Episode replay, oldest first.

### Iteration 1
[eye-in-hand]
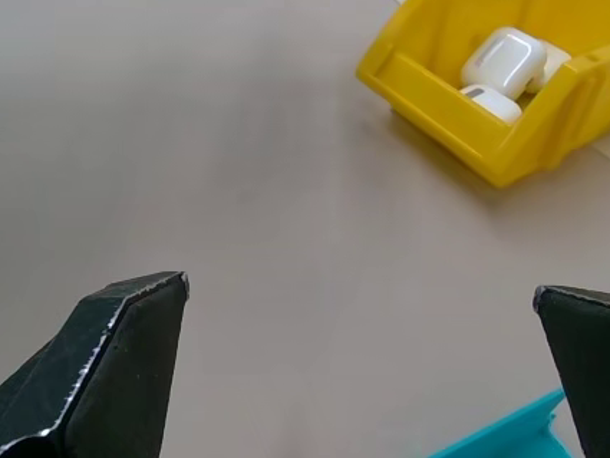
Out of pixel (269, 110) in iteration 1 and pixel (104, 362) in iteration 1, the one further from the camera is pixel (269, 110) in iteration 1.
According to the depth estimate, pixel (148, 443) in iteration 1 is 7.7 cm from the camera.

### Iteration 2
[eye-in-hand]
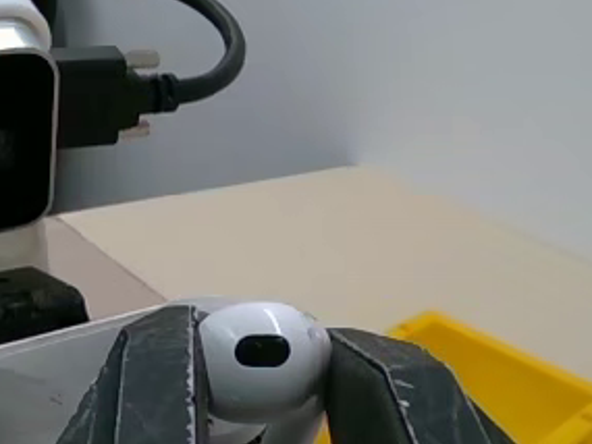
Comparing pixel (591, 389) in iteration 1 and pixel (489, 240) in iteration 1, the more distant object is pixel (489, 240) in iteration 1.

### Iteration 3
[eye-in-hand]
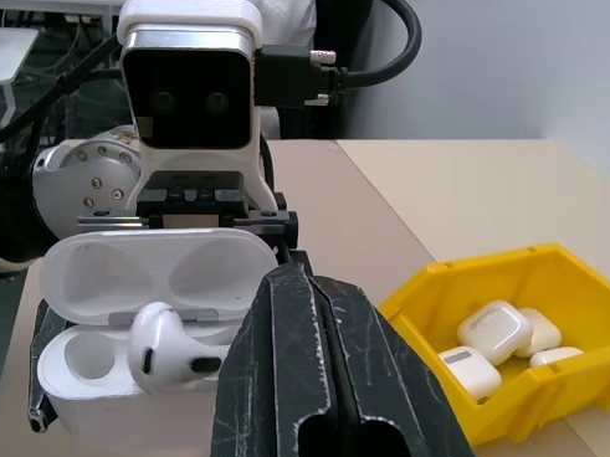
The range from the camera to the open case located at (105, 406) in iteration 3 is 11.6 cm.
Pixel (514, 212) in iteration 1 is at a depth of 30.7 cm.
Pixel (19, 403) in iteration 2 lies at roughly 11.1 cm from the camera.
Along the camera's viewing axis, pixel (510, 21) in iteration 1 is 39.7 cm out.
